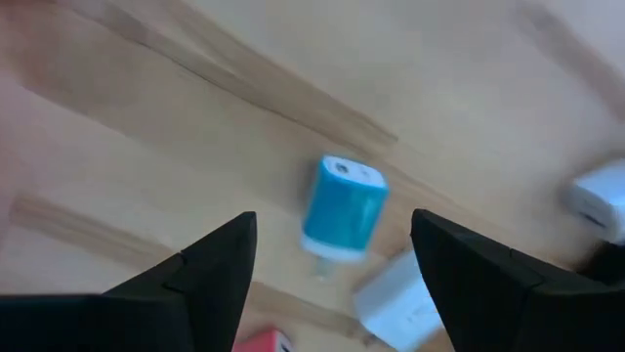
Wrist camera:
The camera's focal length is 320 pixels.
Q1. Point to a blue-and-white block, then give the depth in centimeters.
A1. (341, 207), 13 cm

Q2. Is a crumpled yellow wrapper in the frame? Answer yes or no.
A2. No

